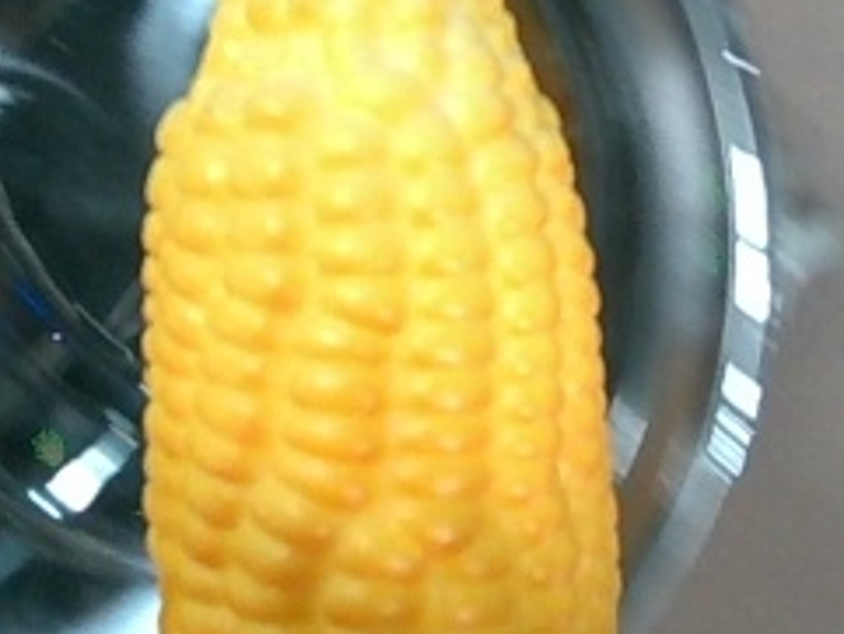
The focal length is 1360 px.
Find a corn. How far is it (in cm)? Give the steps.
Pixel: (376, 397)
Edge pixels: (149, 380), (601, 371)
Size in pixels = √((601 − 149)² + (380 − 371)²) = 452 px
Physical size ≈ 4.0 cm
Depth = focal length × physical size ÷ size in pixels = 1360 × 4.0 ÷ 452 = 12.0 cm
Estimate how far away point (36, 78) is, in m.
0.331
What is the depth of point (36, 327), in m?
0.340
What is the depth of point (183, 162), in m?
0.115
